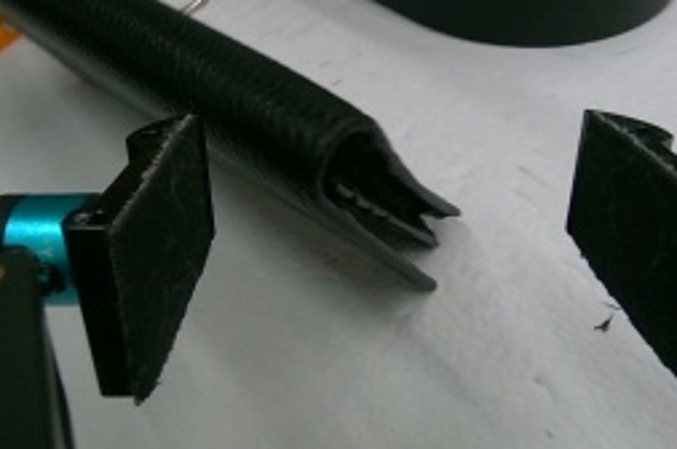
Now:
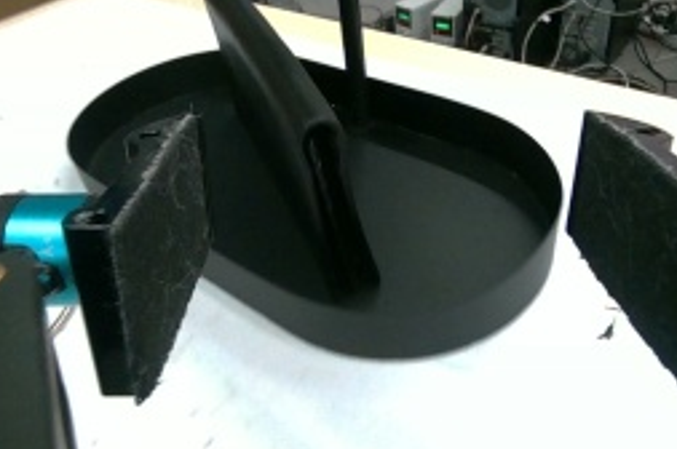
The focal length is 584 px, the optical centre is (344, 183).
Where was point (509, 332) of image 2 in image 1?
[626, 39]
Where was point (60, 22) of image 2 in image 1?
out of view
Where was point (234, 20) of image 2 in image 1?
out of view
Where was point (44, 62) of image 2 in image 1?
out of view
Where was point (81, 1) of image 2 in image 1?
out of view
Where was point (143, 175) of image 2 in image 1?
on the gripper
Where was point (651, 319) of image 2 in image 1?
on the gripper
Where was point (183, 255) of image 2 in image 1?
on the gripper
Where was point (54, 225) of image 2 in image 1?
on the gripper
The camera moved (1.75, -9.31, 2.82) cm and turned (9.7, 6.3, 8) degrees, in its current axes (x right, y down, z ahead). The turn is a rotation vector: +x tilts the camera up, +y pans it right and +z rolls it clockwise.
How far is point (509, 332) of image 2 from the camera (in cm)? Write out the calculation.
Same point in image 1: (626, 39)
Lens distortion: small
Without the rotation = (626, 39) rotated by (-9.7, -6.3, -8) degrees = (529, 114)
Parallax in y = 114 − 332 = -218 px
Pixels from centre = 114 − 183 = -69 px
Depth = (focal length × move down − pixels from centre × move ahead) ÷ parallax = (584 × (-9.31) − (-69) × 2.82) ÷ (-218) = (-5437.04 − (-194.58)) ÷ (-218) = -5242.46 ÷ (-218) = 24.0 cm
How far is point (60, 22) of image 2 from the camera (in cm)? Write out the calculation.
Same point in image 1: out of view, so can't triangulate
Estimated depth ≈ 59.1 cm
